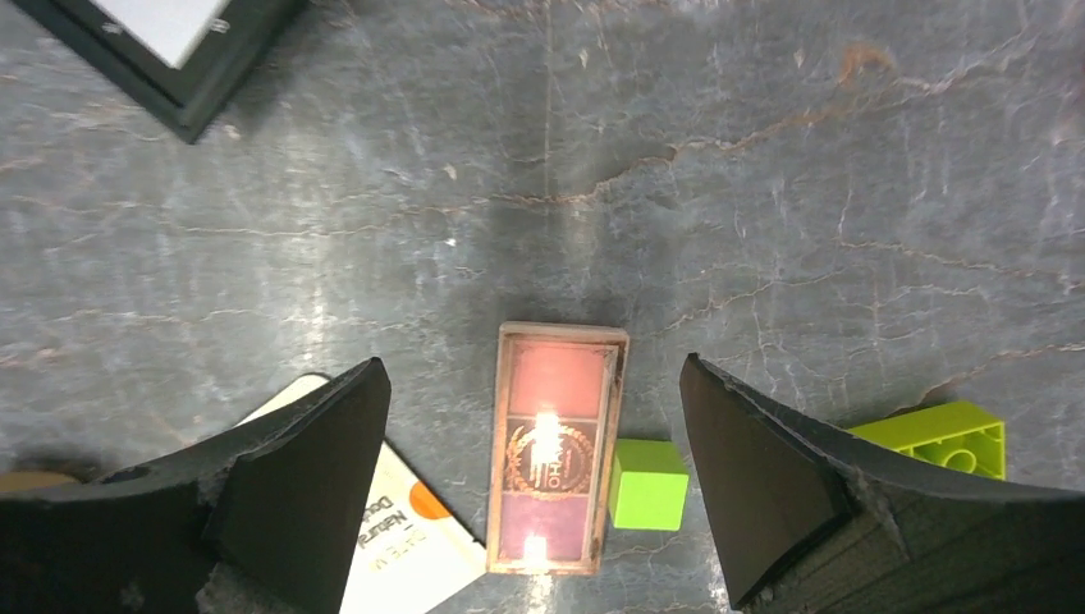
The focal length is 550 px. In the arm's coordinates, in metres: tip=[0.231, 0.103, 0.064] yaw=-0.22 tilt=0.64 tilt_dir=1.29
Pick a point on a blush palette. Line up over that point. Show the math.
Blush palette: pixel (559, 361)
Going straight down, the gripper lands at: (529, 319)
Offset right in the image ≈ 0.011 m
Offset up in the image ≈ -0.014 m
Image right, in the arm's axes = (cos(yaw), sin(yaw)) = (cos(-0.22), sin(-0.22)) = (0.976, -0.218)
Image up, in the arm's axes = (-sin(yaw), cos(yaw)) = (0.218, 0.976)
Move = offset right × image right + offset up × image up = 0.011 × (0.976, -0.218) + (-0.014) × (0.218, 0.976) = (0.008, -0.016) m
Goal = tip + move = (0.231, 0.103) + (0.008, -0.016) = (0.239, 0.087) m
Distance to move = √(0.008² + (-0.016)²) = 0.018 m
Already lined up (within 0.02 m)? 0.018 < 0.02, so yes
